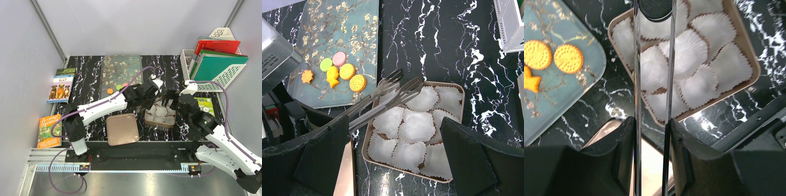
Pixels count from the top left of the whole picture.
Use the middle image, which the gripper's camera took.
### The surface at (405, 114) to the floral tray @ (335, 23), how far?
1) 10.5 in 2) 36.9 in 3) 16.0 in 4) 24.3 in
3) 16.0 in

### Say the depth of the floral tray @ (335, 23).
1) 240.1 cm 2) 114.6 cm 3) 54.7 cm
3) 54.7 cm

